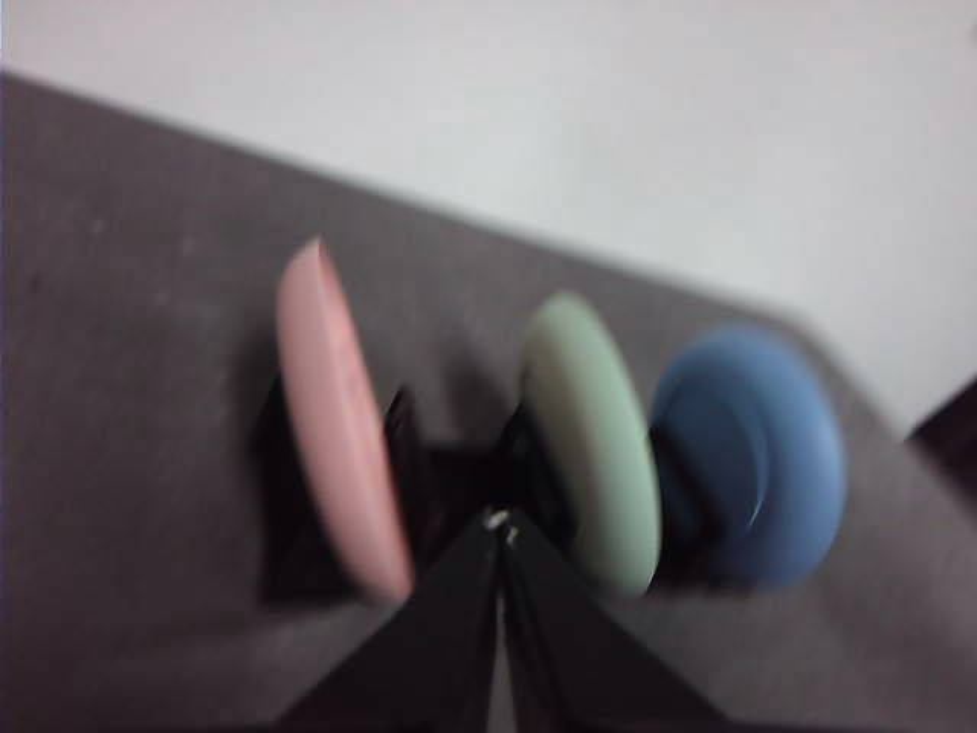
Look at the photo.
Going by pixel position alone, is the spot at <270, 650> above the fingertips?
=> no
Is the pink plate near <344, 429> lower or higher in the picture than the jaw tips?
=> higher
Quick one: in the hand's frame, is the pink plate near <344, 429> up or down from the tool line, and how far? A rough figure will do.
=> down by 5 centimetres
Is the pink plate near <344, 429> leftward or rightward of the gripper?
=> left
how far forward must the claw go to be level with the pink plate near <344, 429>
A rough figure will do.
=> 15 centimetres
